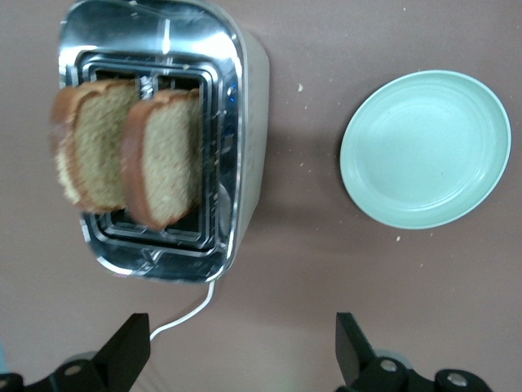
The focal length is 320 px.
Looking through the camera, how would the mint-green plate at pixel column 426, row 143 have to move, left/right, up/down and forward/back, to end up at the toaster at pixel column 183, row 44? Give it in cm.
27 cm to the left, 4 cm up, 17 cm back
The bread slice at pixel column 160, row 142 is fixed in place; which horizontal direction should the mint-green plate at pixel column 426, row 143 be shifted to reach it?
Left
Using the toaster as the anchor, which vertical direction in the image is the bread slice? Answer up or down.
Down
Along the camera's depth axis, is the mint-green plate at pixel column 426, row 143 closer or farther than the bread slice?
Farther
